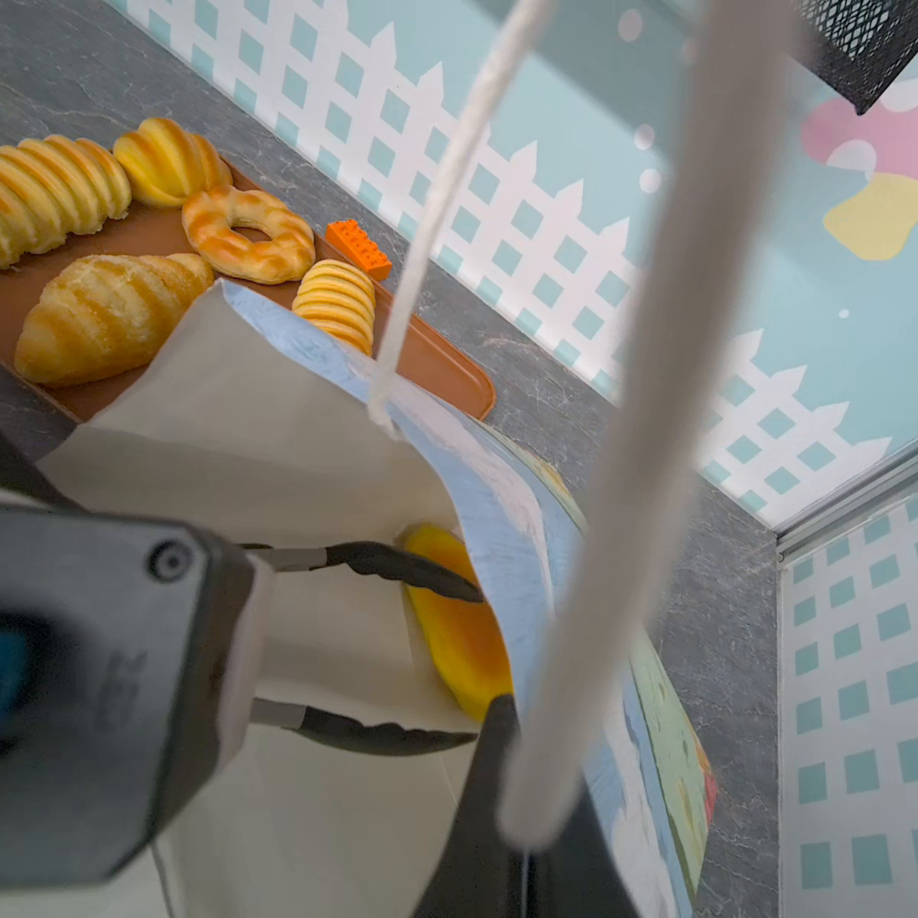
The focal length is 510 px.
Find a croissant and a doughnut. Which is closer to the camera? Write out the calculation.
Croissant: pixel (102, 320), depth: about 32.0 cm
Doughnut: pixel (219, 208), depth: about 43.8 cm
Comparison: 32.0 < 43.8
Closer to the camera: croissant
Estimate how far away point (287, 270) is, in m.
0.444
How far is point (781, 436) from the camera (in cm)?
60.1
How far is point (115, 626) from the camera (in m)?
0.061
